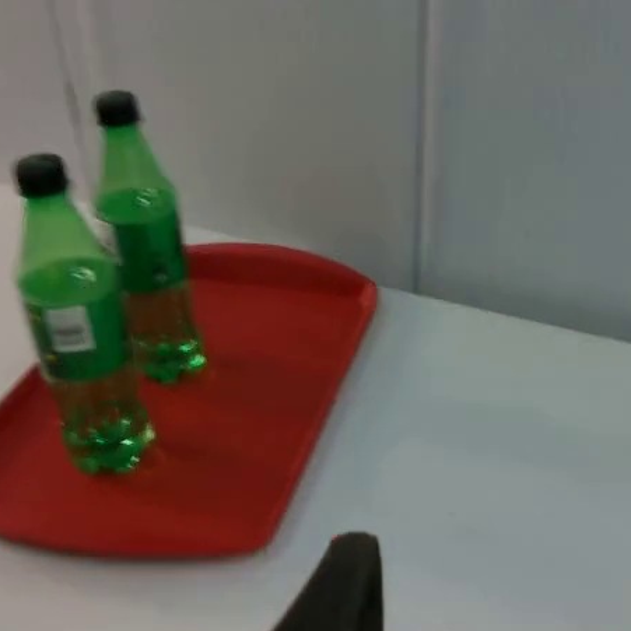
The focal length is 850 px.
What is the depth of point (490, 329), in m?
0.795
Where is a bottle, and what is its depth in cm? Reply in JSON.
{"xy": [67, 280], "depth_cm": 54.5}
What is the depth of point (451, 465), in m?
0.649
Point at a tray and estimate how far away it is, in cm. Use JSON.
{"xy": [283, 315], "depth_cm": 80.6}
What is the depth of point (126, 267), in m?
0.653
